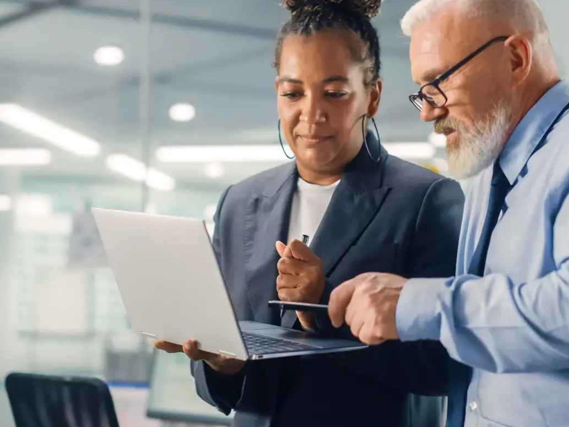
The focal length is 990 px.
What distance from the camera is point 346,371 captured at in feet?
5.38

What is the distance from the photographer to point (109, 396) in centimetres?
236

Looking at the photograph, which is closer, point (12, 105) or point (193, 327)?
point (193, 327)

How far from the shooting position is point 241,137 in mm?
4762

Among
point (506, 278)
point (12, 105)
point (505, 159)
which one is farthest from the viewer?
point (12, 105)

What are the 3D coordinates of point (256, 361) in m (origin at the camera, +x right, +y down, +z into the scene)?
(-0.05, 0.25, 1.68)

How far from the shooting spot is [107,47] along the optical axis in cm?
447

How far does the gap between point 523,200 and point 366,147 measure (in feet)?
1.50

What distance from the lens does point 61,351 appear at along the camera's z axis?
427 cm

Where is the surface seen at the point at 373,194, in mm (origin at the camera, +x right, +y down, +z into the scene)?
(152, -32, 1689)

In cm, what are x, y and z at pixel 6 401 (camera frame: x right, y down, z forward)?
(-112, 76, 405)

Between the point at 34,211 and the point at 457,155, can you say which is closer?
the point at 457,155

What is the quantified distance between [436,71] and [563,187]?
283 mm

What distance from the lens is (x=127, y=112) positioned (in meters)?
4.53

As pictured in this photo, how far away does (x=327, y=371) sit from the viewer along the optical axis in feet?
5.39

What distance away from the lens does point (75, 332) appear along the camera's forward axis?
14.1ft

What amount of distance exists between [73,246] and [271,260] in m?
2.76

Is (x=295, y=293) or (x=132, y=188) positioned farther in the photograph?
(x=132, y=188)

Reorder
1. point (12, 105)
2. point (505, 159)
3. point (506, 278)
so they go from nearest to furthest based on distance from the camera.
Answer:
point (506, 278) → point (505, 159) → point (12, 105)

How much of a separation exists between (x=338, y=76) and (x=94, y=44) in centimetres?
295

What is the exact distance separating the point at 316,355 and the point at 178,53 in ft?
10.6

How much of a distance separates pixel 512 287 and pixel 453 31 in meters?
0.41

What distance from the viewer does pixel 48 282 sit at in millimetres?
4254
